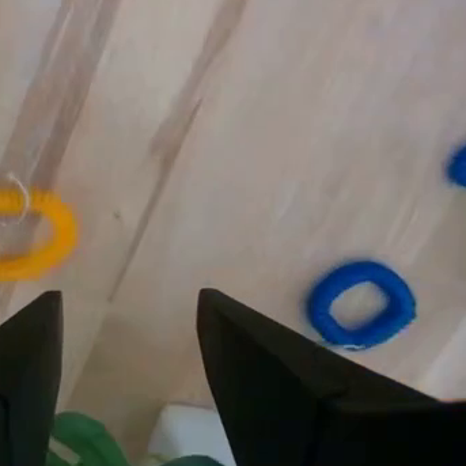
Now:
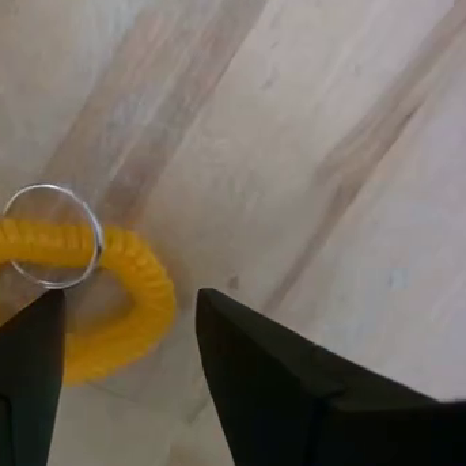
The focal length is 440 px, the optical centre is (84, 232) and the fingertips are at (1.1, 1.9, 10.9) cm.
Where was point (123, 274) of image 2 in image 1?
[50, 215]
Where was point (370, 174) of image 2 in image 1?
[180, 148]
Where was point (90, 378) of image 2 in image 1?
[32, 276]
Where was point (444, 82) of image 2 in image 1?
[211, 89]
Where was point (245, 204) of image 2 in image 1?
[112, 171]
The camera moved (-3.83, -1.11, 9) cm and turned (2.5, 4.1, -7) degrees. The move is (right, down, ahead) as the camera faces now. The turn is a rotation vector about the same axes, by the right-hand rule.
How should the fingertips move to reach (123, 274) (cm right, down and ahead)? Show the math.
In image 1: (50, 215)
Lens distortion: small
With the camera's turn undone = (50, 215) rotated by (-2.5, -4.1, 7) degrees = (19, 228)
Parallax in x = 19 - 123 = -104 px
Pixels from centre = 19 - 84 = -65 px
Depth = (focal length * move right - pixels from centre * move ahead) / parallax = (440 * (-3.83) - (-65) * 9) / (-104) = (-1685.2 - (-585)) / (-104) = -1100.2 / (-104) = 10.6 cm
Right of the camera = (x - centre x) * depth / focal length = (123 - 84) * 10.6 / 440 = 0.9 cm
Down from the camera = (y - centre y) * depth / focal length = (274 - 232) * 10.6 / 440 = 1.0 cm
From the fingertips = (right, down, depth) - fingertips = (0.9, 1.0, 10.6) - (1.1, 1.9, 10.9) = (-0.2, -0.9, -0.3) cm
Is that point where the fingertips would close? yes
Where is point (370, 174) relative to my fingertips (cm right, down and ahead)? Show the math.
In image 1: (180, 148)
Lens distortion: small
With the camera's turn undone = (180, 148) rotated by (-2.5, -4.1, 7) degrees = (155, 179)
Parallax in x = 155 - 370 = -215 px
Pixels from centre = 155 - 84 = 71 px
Depth = (focal length * move right - pixels from centre * move ahead) / parallax = (440 * (-3.83) - 71 * 9) / (-215) = (-1685.2 - 639) / (-215) = -2324.2 / (-215) = 10.8 cm
Right of the camera = (x - centre x) * depth / focal length = (370 - 84) * 10.8 / 440 = 7.0 cm
Down from the camera = (y - centre y) * depth / focal length = (174 - 232) * 10.8 / 440 = -1.4 cm
From the fingertips = (right, down, depth) - fingertips = (7.0, -1.4, 10.8) - (1.1, 1.9, 10.9) = (5.9, -3.3, -0.1) cm
Is that point where the fingertips would close? no
